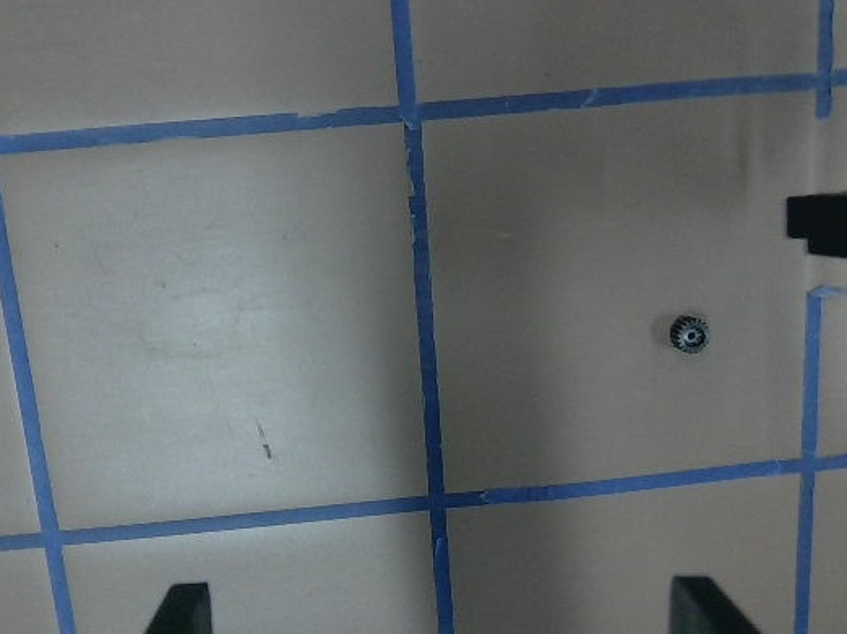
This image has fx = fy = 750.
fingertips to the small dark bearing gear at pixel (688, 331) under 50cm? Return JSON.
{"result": true}

